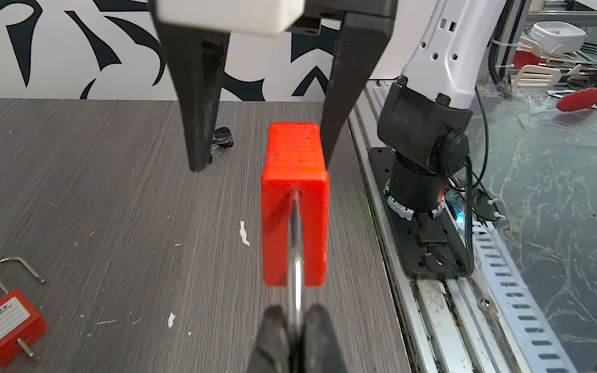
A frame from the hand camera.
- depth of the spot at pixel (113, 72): 691 mm.
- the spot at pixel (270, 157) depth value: 127 mm.
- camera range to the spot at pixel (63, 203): 478 mm.
